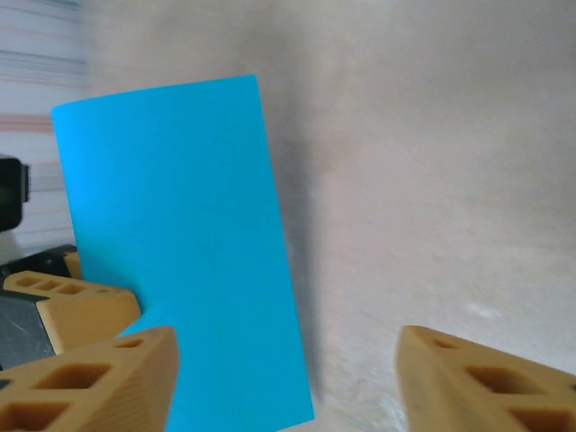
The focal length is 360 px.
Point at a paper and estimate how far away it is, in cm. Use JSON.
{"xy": [168, 179], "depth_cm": 17.6}
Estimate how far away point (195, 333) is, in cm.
18.4
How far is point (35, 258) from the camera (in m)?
0.20
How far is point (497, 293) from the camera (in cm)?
12.9
